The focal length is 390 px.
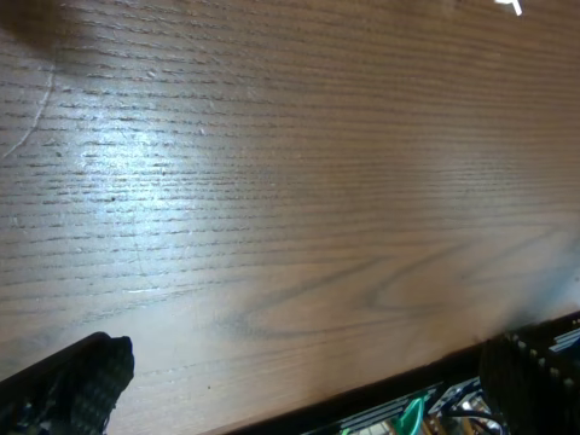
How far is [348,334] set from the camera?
0.297m

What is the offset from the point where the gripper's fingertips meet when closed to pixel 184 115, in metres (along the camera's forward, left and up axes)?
(0.041, 0.040, 0.069)

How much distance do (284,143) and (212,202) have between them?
1.53 inches

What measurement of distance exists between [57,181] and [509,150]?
225 mm

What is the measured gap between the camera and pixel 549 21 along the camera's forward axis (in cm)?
16.8

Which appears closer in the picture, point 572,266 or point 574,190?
point 574,190

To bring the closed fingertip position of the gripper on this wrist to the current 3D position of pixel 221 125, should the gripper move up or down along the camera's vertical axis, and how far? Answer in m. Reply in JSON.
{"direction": "up", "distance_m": 0.067}

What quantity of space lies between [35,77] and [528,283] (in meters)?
0.425

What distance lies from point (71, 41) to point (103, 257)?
0.086 m

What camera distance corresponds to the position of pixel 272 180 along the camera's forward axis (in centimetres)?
17.0

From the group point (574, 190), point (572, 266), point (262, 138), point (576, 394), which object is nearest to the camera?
point (576, 394)

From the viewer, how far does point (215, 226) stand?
0.175 metres

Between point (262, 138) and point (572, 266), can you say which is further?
point (572, 266)

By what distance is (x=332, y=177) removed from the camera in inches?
7.16

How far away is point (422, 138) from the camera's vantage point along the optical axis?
0.188 m

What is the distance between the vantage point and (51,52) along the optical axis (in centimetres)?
11.0

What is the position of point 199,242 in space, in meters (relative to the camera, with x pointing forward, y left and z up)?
(0.178, 0.040, -0.011)

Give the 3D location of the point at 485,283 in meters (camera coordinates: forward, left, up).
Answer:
(0.337, -0.172, -0.058)

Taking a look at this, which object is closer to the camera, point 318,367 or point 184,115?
point 184,115

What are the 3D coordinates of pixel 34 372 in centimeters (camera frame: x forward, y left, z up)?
(7.4, 4.7, -2.8)

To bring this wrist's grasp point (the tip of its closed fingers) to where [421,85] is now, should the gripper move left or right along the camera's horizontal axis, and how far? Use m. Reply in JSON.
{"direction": "right", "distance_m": 0.052}

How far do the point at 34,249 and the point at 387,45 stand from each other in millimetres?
152

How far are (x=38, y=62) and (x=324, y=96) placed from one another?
9.2cm

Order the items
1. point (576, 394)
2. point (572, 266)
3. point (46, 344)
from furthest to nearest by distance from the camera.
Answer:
point (572, 266) → point (46, 344) → point (576, 394)

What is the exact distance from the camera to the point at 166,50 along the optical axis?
12.1cm

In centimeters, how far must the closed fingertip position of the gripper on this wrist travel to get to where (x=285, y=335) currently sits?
17.3

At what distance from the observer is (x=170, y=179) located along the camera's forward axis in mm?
151
